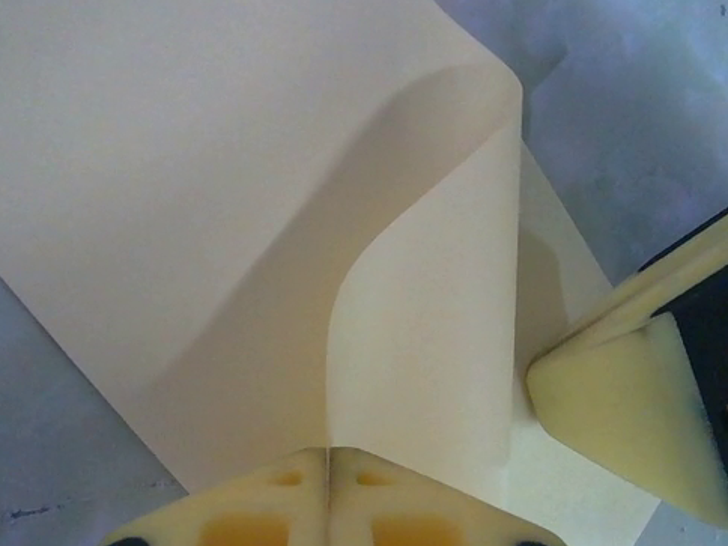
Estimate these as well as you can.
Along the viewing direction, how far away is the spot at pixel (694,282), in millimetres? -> Approximately 101 millimetres.
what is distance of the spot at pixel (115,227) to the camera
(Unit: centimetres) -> It's about 9.1 centimetres away.
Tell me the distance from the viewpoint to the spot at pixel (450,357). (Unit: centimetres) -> 11.7 centimetres from the camera.
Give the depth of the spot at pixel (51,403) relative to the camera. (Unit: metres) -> Close to 0.085 metres.
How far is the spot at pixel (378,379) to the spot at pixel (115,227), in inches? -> Best guess: 2.1 inches.
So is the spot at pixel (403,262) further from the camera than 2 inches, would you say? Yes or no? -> Yes.
